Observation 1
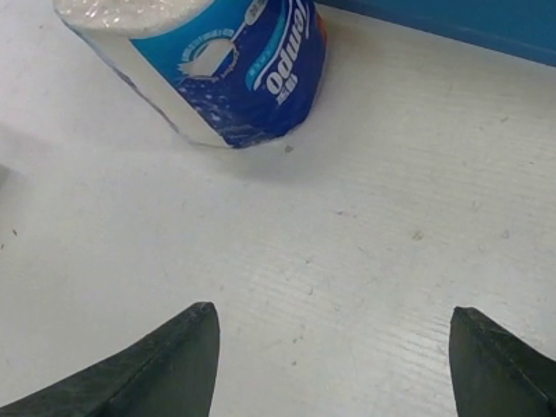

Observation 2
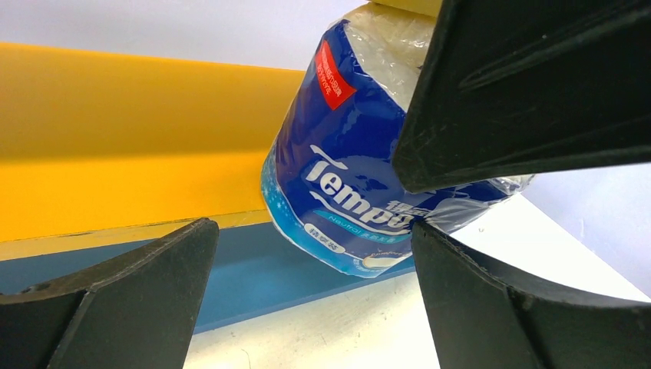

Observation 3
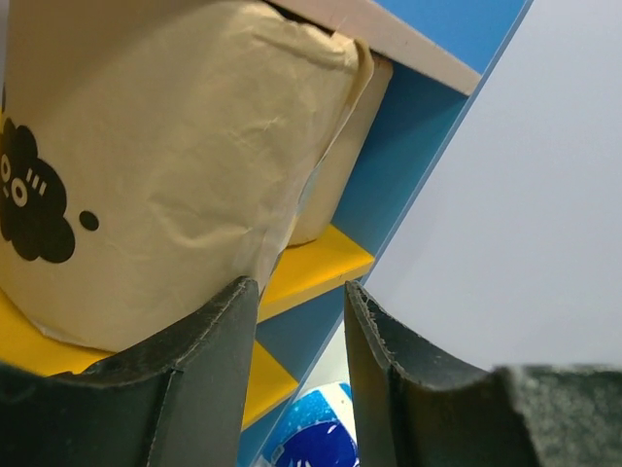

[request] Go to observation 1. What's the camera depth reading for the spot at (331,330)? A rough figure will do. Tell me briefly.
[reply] Looks like 298 mm.
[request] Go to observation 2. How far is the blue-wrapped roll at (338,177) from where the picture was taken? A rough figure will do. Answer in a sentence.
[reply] The depth is 126 mm.
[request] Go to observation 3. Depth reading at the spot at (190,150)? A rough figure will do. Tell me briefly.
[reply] Looks like 123 mm.
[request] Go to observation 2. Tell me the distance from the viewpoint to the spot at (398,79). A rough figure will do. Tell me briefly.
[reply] 116 mm from the camera.
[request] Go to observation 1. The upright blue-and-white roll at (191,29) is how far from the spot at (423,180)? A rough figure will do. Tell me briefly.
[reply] Roughly 136 mm in a straight line.
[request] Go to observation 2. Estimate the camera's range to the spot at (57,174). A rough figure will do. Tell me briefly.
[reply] Maybe 175 mm.
